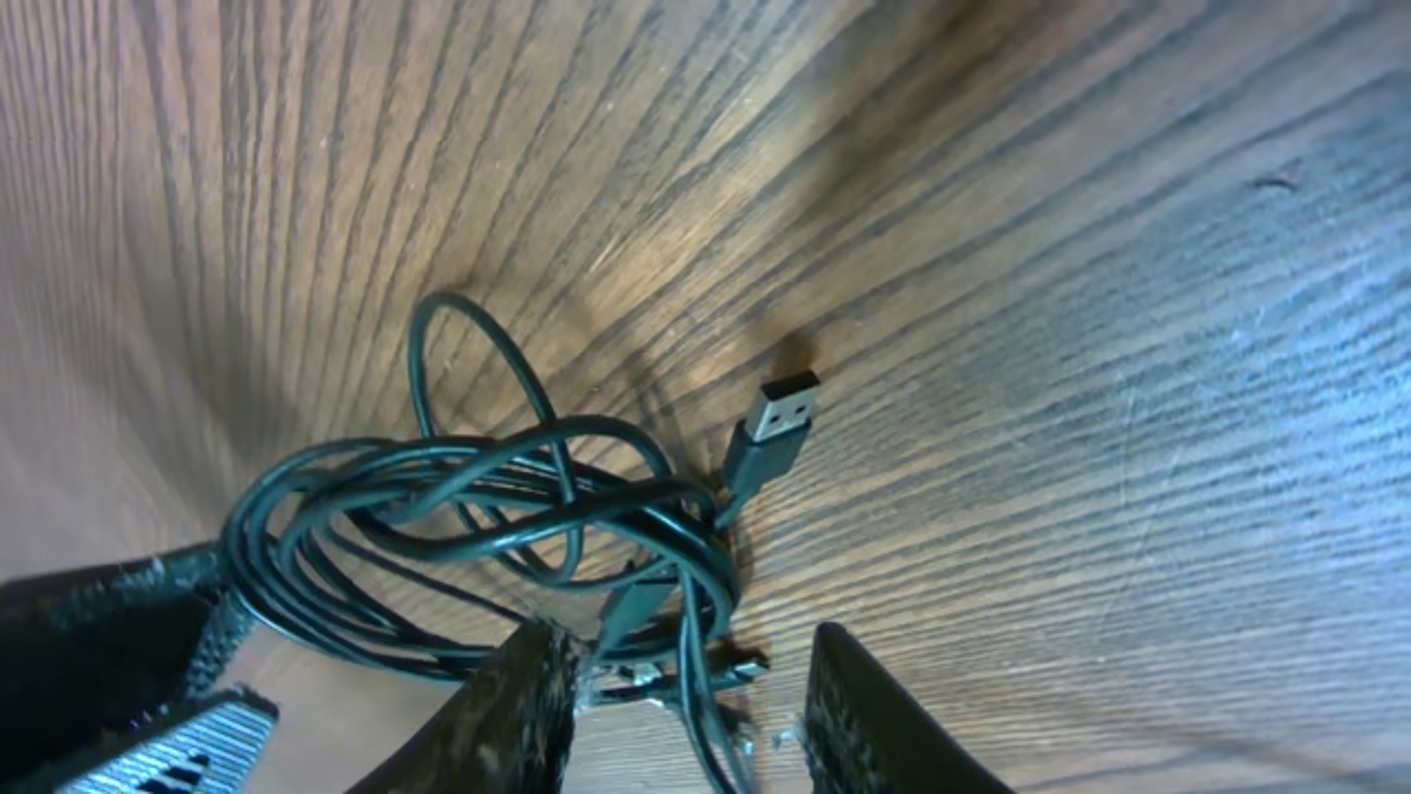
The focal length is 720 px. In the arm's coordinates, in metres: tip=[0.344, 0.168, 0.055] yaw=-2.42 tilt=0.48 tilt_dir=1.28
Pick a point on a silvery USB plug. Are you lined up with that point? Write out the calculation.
Silvery USB plug: pixel (783, 413)
Where the gripper would land: (832, 388)
Offset right in the picture ≈ -0.008 m
Offset up in the picture ≈ -0.004 m
Picture right, in the arm's axes = (cos(yaw), sin(yaw)) = (cos(-2.42), sin(-2.42)) = (-0.751, -0.661)
Picture up, in the arm's axes = (-sin(yaw), cos(yaw)) = (0.661, -0.751)
Move = offset right × picture right + offset up × picture up = -0.008 × (-0.751, -0.661) + (-0.004) × (0.661, -0.751) = (0.003, 0.008) m
New position = tip + move = (0.344, 0.168) + (0.003, 0.008) = (0.347, 0.176) m
Length of the move = √(0.003² + 0.008²) = 0.009 m
Lined up (within 0.02 m)? 0.009 < 0.02, so yes
